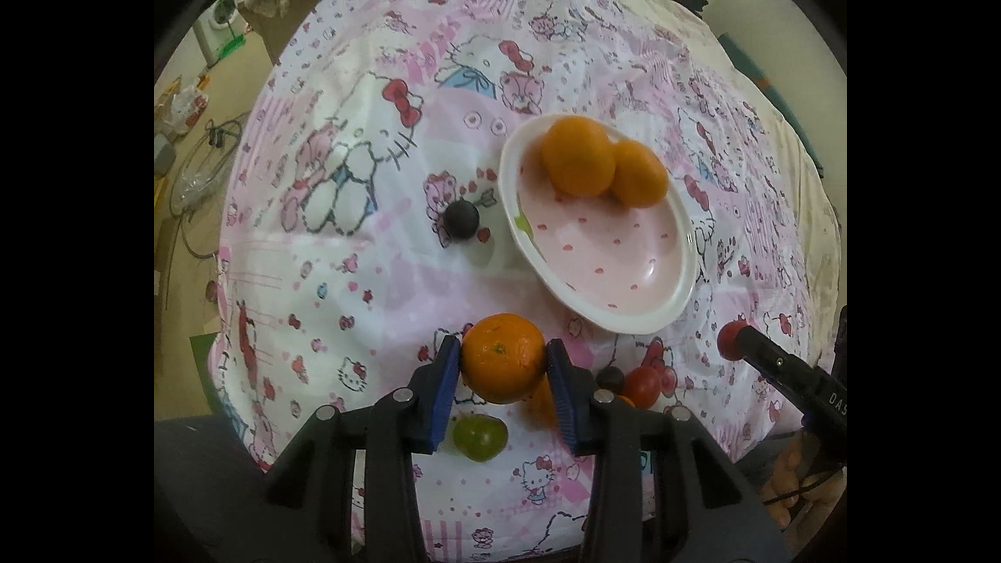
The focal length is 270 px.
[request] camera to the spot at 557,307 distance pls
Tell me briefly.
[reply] Maybe 181 mm.
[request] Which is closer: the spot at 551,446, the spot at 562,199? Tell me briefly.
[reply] The spot at 551,446 is nearer.
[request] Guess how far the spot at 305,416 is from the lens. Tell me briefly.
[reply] Depth: 108 mm.
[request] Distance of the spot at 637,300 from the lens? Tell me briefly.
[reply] Roughly 192 mm.
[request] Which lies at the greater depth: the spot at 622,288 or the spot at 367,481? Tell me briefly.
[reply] The spot at 622,288 is further away.
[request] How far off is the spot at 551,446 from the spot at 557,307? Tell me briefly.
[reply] Looks like 98 mm.
